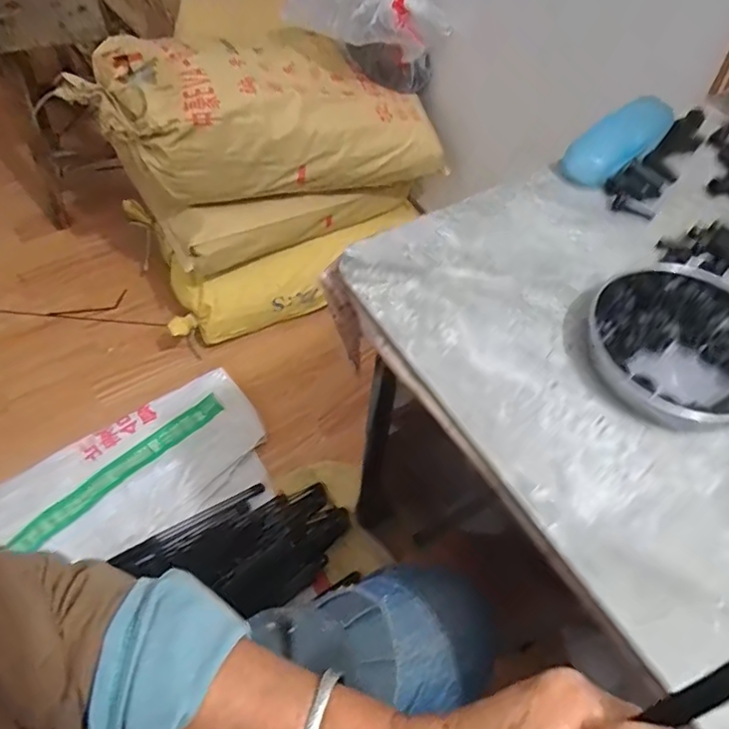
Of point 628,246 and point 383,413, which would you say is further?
point 383,413

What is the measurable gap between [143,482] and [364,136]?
84.2 centimetres

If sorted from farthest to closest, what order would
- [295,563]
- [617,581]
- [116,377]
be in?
[116,377] > [295,563] > [617,581]

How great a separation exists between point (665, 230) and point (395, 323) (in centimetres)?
27.8

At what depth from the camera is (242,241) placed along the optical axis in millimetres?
1186

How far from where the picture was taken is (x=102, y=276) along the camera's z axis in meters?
1.541

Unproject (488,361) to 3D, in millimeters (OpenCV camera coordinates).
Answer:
(95, -3, 435)

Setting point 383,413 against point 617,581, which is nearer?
point 617,581

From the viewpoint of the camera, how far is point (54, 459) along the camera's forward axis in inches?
46.73

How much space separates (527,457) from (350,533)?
0.736 metres

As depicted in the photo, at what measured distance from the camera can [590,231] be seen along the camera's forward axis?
20.64 inches

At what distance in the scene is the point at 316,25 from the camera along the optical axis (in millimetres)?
1087

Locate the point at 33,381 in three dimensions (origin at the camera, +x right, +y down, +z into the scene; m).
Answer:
(-0.771, 0.041, 1.318)

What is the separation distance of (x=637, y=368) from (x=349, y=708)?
0.312 meters

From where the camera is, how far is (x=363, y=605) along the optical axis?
0.504 meters

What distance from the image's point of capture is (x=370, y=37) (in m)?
1.045

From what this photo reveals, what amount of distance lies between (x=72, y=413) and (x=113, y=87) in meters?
0.713

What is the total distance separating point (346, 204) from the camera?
49.88 inches

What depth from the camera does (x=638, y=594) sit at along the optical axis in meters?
0.346

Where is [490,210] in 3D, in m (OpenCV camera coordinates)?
(0.117, -0.143, 0.528)

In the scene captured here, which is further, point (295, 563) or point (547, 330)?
point (295, 563)

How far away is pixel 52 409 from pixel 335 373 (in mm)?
655

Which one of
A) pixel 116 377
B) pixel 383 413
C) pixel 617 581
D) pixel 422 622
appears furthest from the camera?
pixel 116 377
